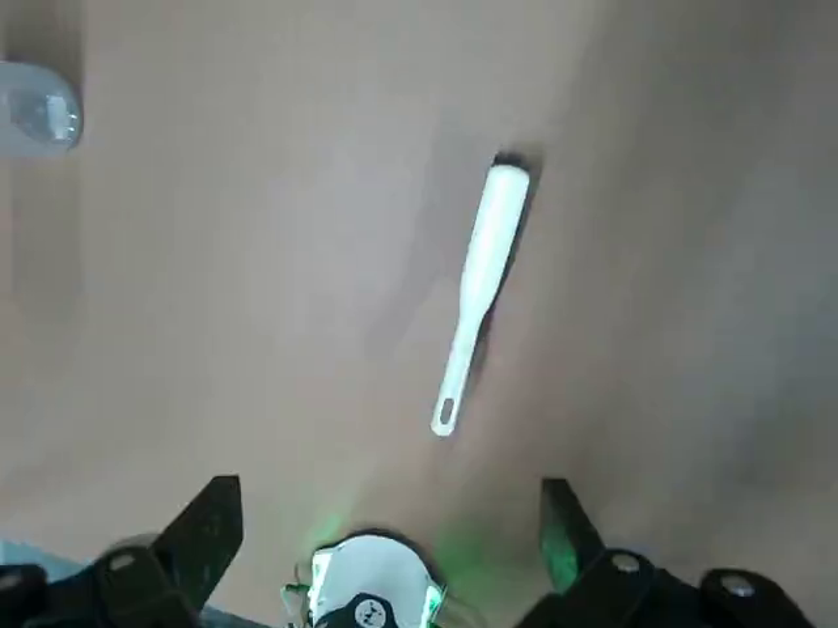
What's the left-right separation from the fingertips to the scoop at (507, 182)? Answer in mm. Right 81 millimeters
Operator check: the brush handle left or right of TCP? Right
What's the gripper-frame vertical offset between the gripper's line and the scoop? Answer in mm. Up 137 millimeters
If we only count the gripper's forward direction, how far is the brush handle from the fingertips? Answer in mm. Around 360 millimeters
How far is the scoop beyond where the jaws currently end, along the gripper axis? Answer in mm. Around 329 millimeters
